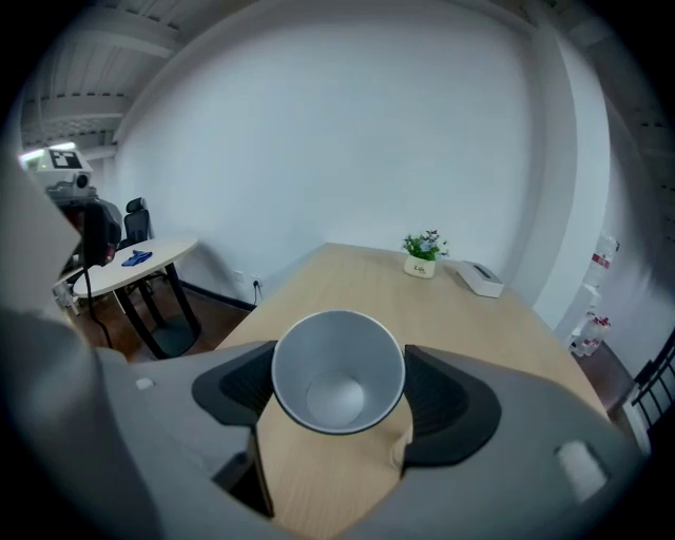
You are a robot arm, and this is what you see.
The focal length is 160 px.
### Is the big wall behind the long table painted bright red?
No, it's white.

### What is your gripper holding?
A grey cup

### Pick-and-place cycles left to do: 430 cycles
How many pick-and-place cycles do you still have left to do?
430 cycles

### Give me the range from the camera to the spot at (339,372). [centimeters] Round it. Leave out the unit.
11

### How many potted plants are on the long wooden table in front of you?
There is one potted plant on the table.

